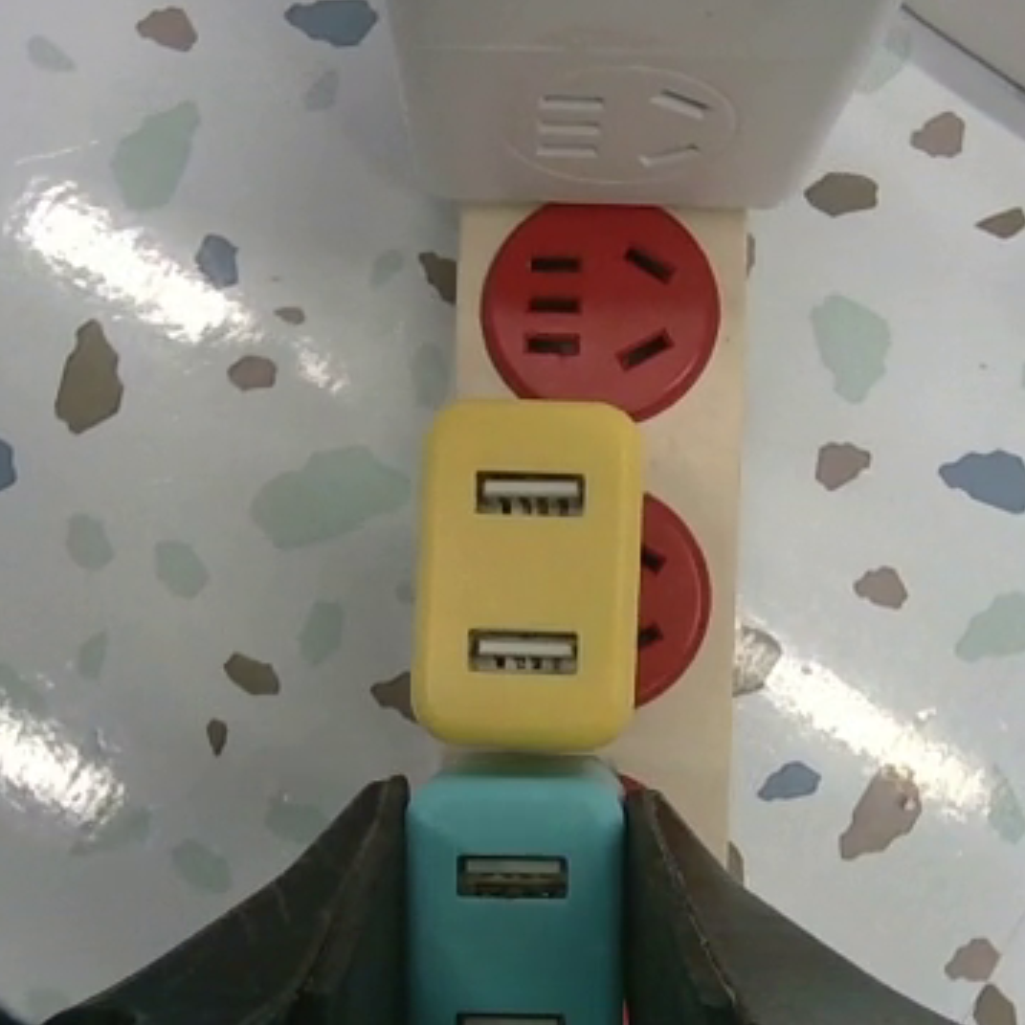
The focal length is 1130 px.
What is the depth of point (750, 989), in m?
0.08
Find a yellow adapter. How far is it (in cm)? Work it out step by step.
Pixel: (532, 498)
Endpoints: (521, 747), (535, 403)
Apparent size = sqrt((535 - 521)^2 + (747 - 403)^2) = 344 px
Real size: about 3.8 cm
Distance = focal length * real size / apparent size = 1130 * 3.8 / 344 = 12.5 cm
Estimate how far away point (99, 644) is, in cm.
19.8
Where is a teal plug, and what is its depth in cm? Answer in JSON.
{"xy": [512, 836], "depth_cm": 12.7}
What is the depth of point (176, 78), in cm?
19.9
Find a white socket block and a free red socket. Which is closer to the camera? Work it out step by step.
White socket block: at (684, 90), depth: about 13.8 cm
Free red socket: at (601, 291), depth: about 17.0 cm
Depths: 13.8 < 17.0
Answer: white socket block
